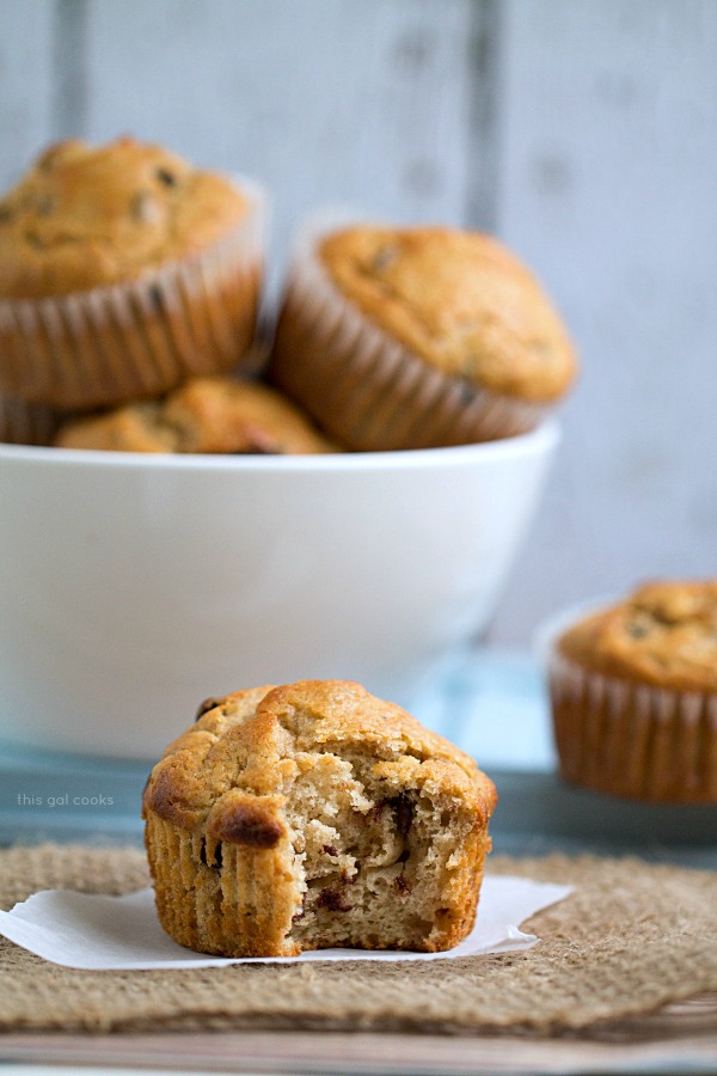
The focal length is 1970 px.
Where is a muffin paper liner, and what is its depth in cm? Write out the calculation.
Position in the image: (375, 374)
Endpoints: (282, 315), (514, 434)
Apparent span = √((514 - 282)² + (434 - 315)²) = 261 px
Physical span ≈ 6.8 cm
Depth = focal length · physical span / apparent span = 1970 · 6.8 / 261 = 51.3 cm
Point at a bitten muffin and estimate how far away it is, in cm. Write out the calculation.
Position in the image: (316, 826)
Endpoints: (146, 819), (488, 836)
Apparent span = √((488 - 146)² + (836 - 819)²) = 342 px
Physical span ≈ 6.7 cm
Depth = focal length · physical span / apparent span = 1970 · 6.7 / 342 = 38.6 cm
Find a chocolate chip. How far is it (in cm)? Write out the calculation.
Position in the image: (250, 826)
Endpoints: (219, 823), (283, 832)
Apparent span = √((283 - 219)² + (832 - 823)²) = 65 px
Physical span ≈ 1.2 cm
Depth = focal length · physical span / apparent span = 1970 · 1.2 / 65 = 36.4 cm
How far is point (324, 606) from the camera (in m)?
0.495
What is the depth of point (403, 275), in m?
0.516
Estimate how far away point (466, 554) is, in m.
0.517
